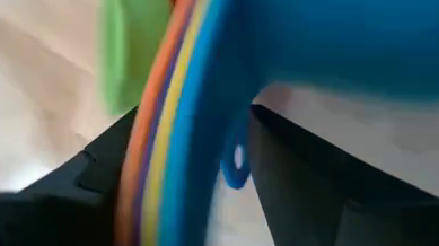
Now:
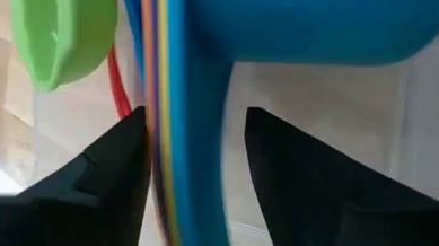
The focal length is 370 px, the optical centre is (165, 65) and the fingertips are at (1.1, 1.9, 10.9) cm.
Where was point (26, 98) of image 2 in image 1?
[98, 122]
